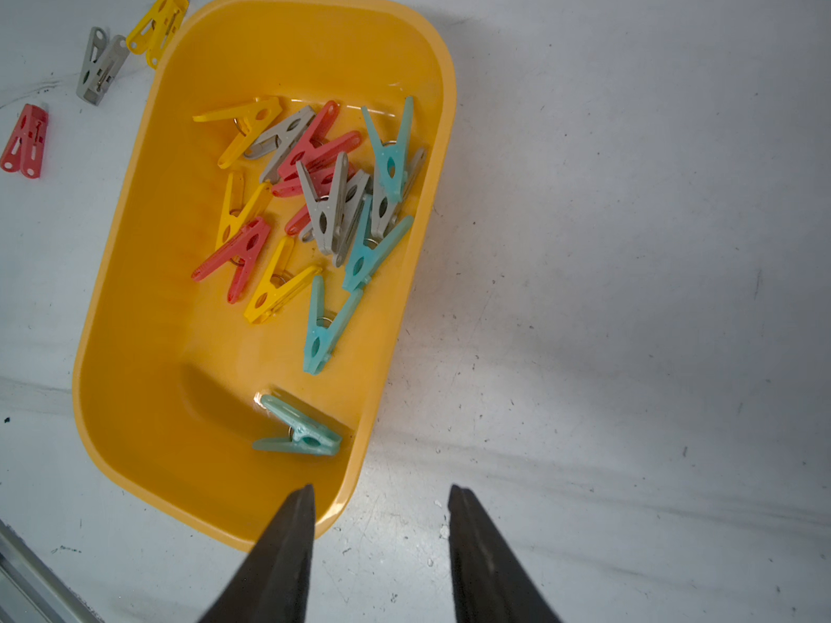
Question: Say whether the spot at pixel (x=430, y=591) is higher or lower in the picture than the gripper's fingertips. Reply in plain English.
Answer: In the picture, the spot at pixel (x=430, y=591) appears lower than the gripper's fingertips.

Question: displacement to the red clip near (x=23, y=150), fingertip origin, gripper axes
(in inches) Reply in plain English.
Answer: Expressed in the hand's own frame, the displacement to the red clip near (x=23, y=150) is 12.1 in to the left, 2.6 in up and 10.1 in forward.

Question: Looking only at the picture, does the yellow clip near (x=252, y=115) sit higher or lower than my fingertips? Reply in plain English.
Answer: In the picture, the yellow clip near (x=252, y=115) appears higher than the fingertips.

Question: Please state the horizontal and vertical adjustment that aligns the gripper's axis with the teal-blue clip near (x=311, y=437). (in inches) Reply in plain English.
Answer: To line the gripper up with the teal-blue clip near (x=311, y=437) in its own frame, it should move 1.8 in to the left and 2.9 in down.

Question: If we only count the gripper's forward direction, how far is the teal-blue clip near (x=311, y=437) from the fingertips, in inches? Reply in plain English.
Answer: Only counting the approach direction, the teal-blue clip near (x=311, y=437) is forward of the fingertip plane by 3.8 in.

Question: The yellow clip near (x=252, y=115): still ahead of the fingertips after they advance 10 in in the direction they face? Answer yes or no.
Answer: no

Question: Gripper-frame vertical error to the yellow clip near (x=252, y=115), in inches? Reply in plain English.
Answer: Measured in the wrist cam image, the yellow clip near (x=252, y=115)'s vertical distance from the end effector's aim line is 3.5 in up.

